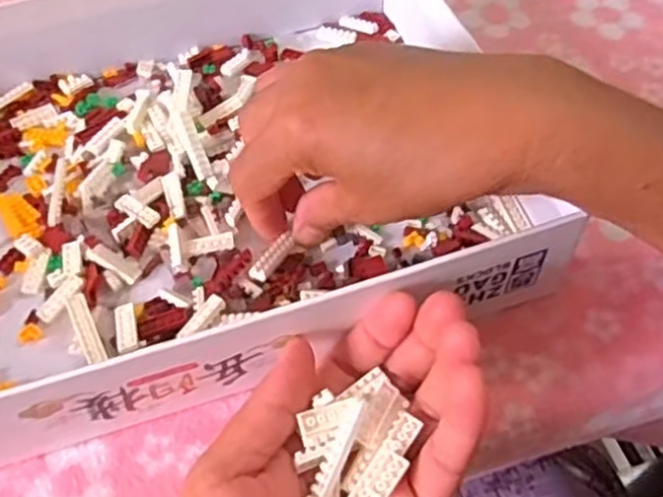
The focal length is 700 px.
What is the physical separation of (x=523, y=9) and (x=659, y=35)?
0.274ft

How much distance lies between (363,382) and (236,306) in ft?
0.236

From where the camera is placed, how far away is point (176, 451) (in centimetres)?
28.8

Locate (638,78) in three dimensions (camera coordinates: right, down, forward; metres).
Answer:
(0.178, -0.100, 0.407)

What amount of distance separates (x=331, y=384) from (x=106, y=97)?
229mm

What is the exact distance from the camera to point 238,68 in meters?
0.413

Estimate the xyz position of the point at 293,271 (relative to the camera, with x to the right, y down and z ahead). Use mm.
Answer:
(-18, 10, 329)

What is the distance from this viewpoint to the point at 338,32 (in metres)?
0.429

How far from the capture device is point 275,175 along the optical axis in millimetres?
282

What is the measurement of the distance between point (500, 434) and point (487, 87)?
0.485 ft

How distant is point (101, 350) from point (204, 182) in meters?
0.097

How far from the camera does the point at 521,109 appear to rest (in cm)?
23.8

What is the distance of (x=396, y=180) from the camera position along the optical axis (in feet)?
0.843

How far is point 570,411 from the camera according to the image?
302mm

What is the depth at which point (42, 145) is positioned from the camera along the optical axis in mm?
381

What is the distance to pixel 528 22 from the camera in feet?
1.447

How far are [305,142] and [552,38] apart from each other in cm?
23.8

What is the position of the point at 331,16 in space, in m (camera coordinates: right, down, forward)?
(0.000, -0.146, 0.437)
